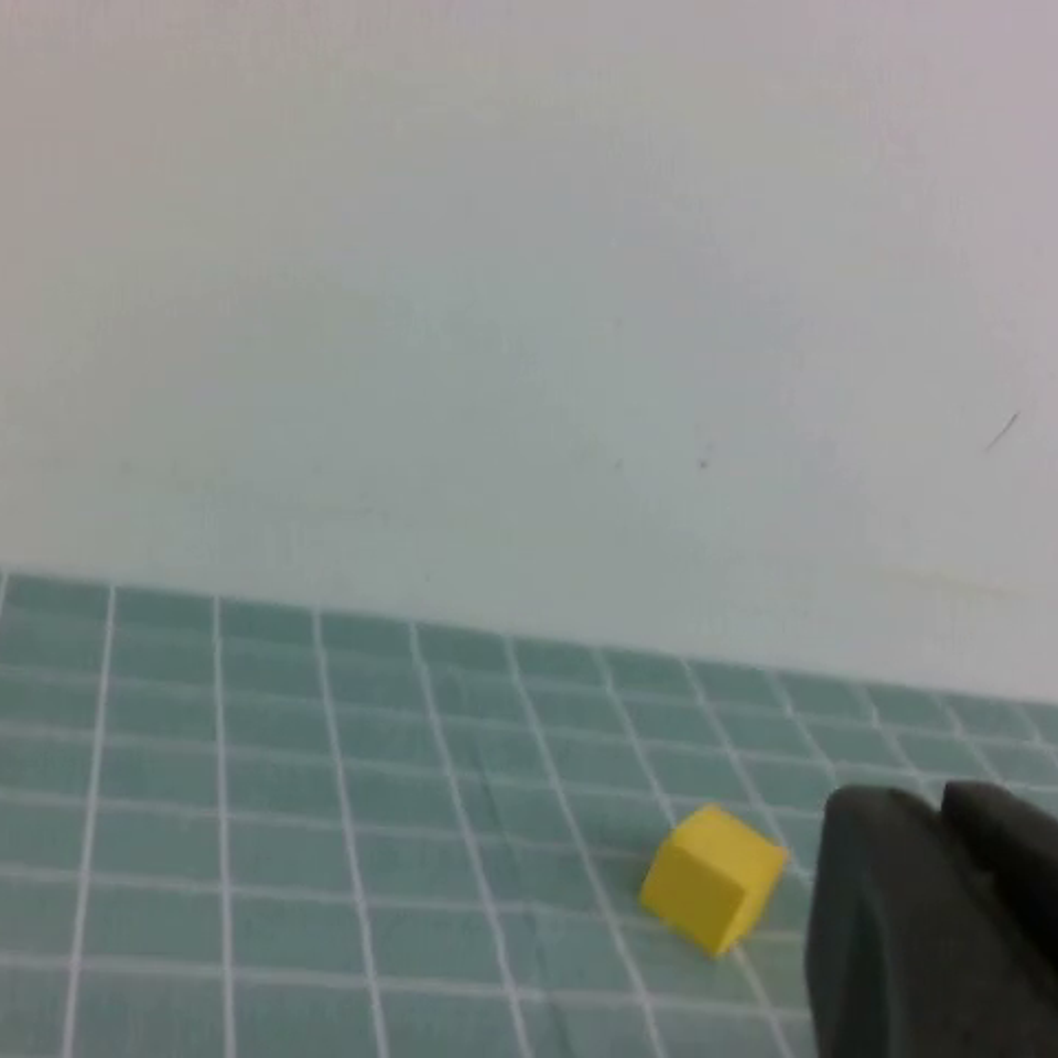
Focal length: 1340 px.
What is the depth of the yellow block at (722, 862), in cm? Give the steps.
Real size ≈ 4.9 cm
Opposite edges: (677, 931), (748, 824)
Size in pixels = √((748 − 677)² + (931 − 824)²) = 128 px
Depth = focal length × real size / size in pixels = 1340 × 4.9 / 128 = 51.3 cm
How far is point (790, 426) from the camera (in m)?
0.66
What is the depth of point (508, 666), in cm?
66.1
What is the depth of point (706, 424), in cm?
65.2
